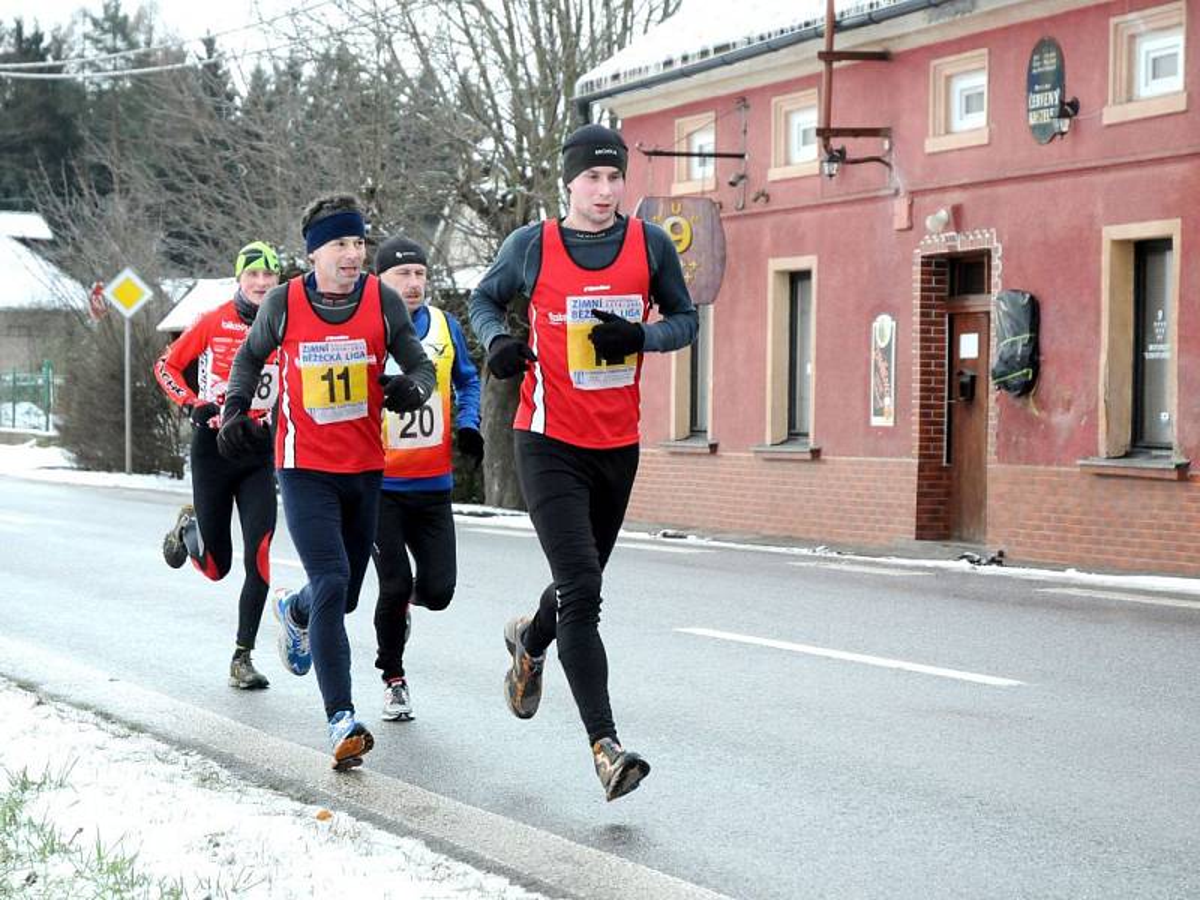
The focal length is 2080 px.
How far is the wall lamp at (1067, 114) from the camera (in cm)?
1845.3
